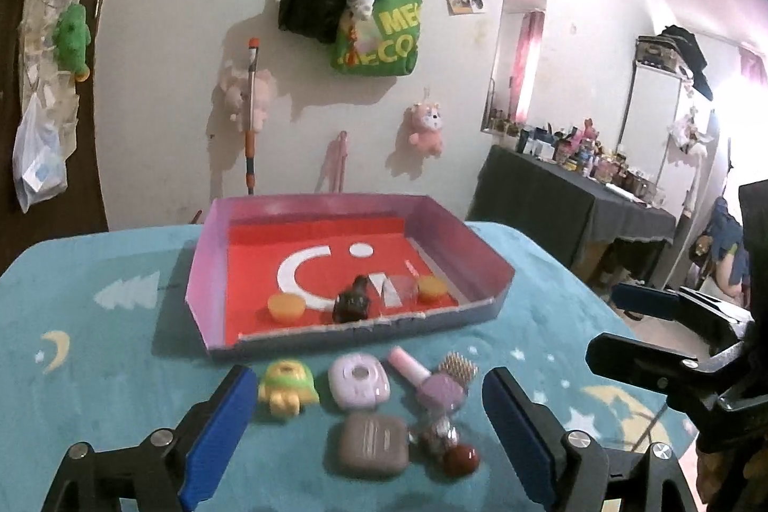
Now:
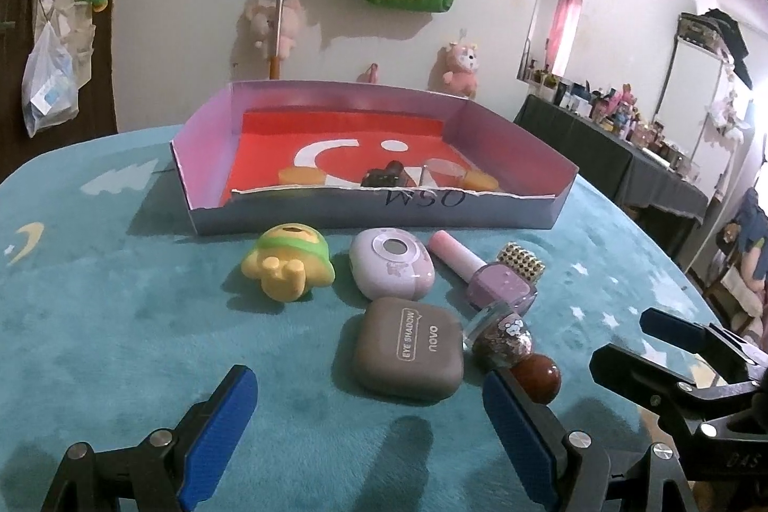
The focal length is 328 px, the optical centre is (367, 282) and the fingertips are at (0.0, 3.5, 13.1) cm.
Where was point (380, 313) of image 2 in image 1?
[351, 426]
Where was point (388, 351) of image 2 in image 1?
[357, 452]
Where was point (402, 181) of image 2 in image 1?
[366, 300]
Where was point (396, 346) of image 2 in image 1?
[362, 447]
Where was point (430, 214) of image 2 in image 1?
[388, 331]
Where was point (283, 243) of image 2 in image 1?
[282, 382]
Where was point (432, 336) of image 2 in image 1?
[386, 439]
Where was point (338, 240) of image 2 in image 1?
[319, 361]
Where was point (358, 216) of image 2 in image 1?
[333, 342]
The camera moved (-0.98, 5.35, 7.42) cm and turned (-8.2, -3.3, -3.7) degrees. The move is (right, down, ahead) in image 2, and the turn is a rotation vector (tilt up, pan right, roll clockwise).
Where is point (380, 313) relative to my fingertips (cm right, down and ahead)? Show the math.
In image 1: (351, 426)
Lens distortion: too large to triangulate
Depth ≈ 15.1 cm
Right of the camera = (x - centre x) * depth / focal length = (380 - 367) * 15.1 / 328 = 0.6 cm
Down from the camera = (y - centre y) * depth / focal length = (313 - 282) * 15.1 / 328 = 1.4 cm
Offset = (right, down, depth) - fingertips = (0.6, 1.4, 15.1) - (0.0, 3.5, 13.1) = (0.6, -2.1, 2.0) cm
Between the fingers? no
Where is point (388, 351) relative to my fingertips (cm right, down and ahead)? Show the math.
In image 1: (357, 452)
Lens distortion: too large to triangulate
Depth ≈ 13.5 cm
Right of the camera = (x - centre x) * depth / focal length = (388 - 367) * 13.5 / 328 = 0.9 cm
Down from the camera = (y - centre y) * depth / focal length = (351 - 282) * 13.5 / 328 = 2.8 cm
Offset = (right, down, depth) - fingertips = (0.9, 2.8, 13.5) - (0.0, 3.5, 13.1) = (0.9, -0.7, 0.4) cm
Between the fingers? maybe
